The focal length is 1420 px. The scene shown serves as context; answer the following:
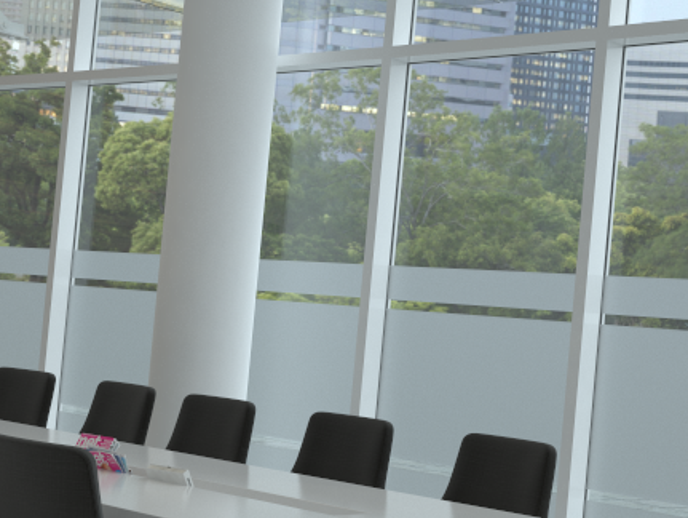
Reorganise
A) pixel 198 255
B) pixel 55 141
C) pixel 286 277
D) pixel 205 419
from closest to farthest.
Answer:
pixel 205 419
pixel 198 255
pixel 286 277
pixel 55 141

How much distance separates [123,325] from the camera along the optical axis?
35.3 ft

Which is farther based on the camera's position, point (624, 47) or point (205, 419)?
point (624, 47)

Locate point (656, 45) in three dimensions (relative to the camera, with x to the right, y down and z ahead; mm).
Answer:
(1759, -1198, 8068)

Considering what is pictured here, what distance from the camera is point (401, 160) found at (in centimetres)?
922

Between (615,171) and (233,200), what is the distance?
247 cm

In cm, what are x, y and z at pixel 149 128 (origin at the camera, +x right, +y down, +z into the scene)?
(-149, -99, 1080)

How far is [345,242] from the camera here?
9460 mm

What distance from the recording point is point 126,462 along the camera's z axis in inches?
206

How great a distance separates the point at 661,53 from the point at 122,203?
15.0ft

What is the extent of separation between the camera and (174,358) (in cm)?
909

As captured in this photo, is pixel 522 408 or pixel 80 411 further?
pixel 80 411

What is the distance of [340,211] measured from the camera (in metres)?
9.51

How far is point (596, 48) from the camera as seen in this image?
8.14m

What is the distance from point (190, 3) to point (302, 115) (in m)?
1.11

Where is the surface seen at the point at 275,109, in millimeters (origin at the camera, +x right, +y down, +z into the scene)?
(-486, -1049, 9988)

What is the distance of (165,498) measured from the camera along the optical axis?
4635mm

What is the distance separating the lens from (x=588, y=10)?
8404 millimetres

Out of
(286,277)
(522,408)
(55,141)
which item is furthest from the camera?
(55,141)

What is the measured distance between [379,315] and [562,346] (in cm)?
136

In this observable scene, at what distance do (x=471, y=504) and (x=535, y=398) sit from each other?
8.69 ft

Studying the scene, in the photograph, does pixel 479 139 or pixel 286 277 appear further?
pixel 286 277

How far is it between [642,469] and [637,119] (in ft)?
6.45
